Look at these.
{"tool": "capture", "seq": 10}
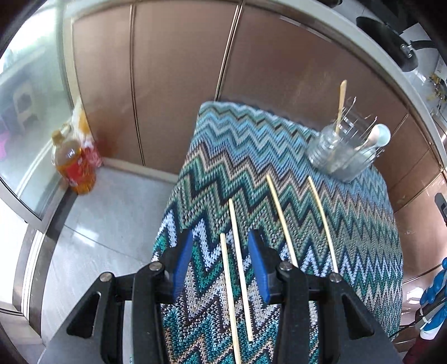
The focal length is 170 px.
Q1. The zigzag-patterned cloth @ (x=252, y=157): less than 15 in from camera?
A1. Yep

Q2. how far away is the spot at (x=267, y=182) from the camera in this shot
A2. 11.1 in

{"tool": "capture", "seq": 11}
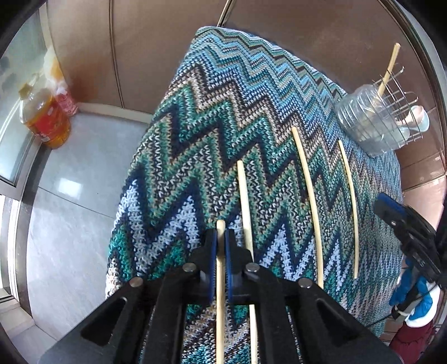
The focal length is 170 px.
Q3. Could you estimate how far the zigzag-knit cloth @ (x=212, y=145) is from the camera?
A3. 5.4 in

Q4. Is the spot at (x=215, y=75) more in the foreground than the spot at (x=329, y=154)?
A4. Yep

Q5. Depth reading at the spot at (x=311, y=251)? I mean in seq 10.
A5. 9.0 in

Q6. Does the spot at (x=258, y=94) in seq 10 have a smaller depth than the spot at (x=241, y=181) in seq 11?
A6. Nope

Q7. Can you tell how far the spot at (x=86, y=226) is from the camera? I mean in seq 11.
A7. 18.4 in

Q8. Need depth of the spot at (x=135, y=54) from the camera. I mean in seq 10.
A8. 12.3 in

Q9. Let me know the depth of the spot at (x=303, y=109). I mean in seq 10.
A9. 15.5 in

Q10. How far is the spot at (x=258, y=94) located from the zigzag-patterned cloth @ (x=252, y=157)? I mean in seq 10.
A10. 8.1 in

